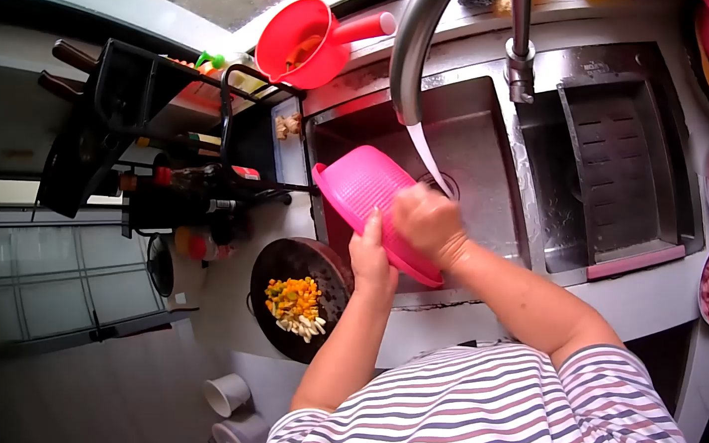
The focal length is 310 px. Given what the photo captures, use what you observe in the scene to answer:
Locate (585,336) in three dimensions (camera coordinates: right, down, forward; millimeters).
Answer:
(239, 128, 238)

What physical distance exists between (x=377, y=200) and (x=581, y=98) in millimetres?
417

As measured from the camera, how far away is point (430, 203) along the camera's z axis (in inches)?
15.27

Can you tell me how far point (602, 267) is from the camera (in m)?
0.36

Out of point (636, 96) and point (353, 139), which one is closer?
point (636, 96)

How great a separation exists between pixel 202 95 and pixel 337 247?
47.4 centimetres

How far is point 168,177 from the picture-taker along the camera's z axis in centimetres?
45.3

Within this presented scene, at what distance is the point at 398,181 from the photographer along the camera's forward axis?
454 millimetres

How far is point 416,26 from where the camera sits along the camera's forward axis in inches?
6.19

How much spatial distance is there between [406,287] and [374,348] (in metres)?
0.17

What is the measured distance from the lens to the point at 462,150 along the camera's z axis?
0.64 m

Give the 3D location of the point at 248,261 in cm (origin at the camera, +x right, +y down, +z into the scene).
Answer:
(-27.8, 10.6, 76.1)

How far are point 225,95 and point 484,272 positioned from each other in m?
0.45

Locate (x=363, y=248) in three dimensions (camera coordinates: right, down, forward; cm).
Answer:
(1.2, 3.5, 40.0)

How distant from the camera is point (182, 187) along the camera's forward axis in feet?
1.60

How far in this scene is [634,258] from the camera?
13.09 inches

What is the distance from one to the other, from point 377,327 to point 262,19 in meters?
0.91

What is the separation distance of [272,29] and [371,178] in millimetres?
361

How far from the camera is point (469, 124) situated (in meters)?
0.63
